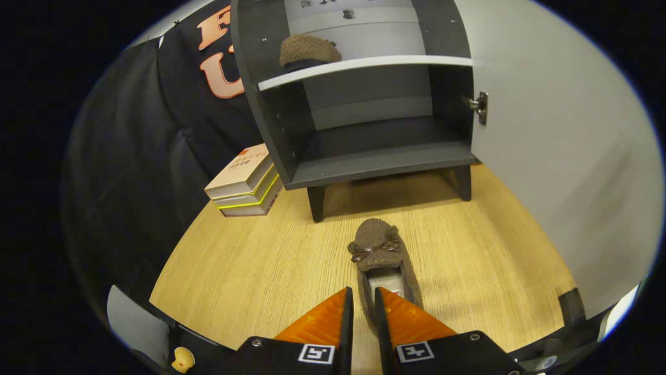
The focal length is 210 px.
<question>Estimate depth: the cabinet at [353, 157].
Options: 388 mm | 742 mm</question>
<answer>388 mm</answer>
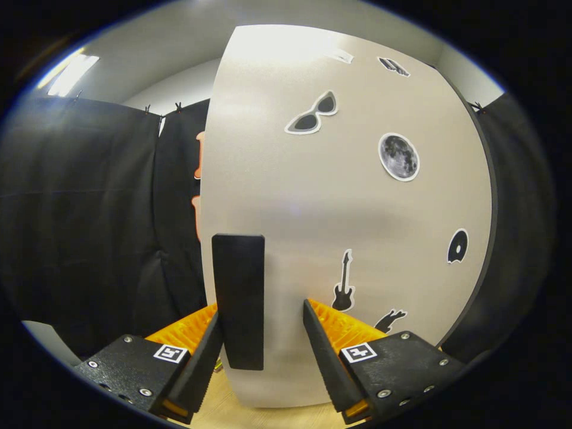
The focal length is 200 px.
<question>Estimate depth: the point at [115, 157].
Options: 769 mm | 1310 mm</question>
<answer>769 mm</answer>
